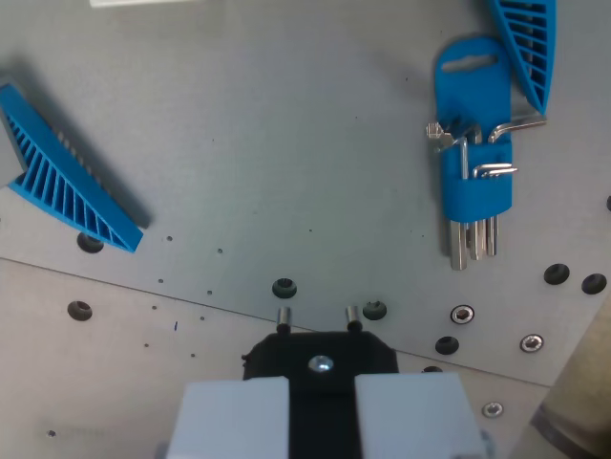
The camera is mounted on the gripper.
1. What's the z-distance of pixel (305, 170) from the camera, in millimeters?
385 mm or so.
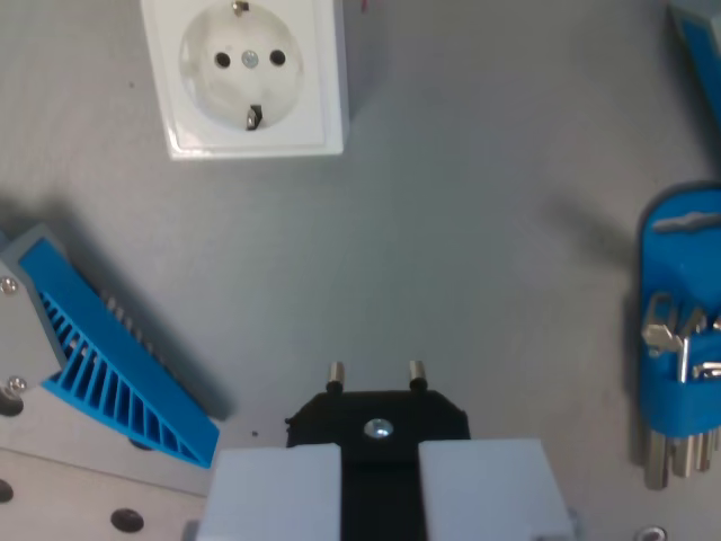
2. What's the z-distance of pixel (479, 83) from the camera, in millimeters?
271 mm or so.
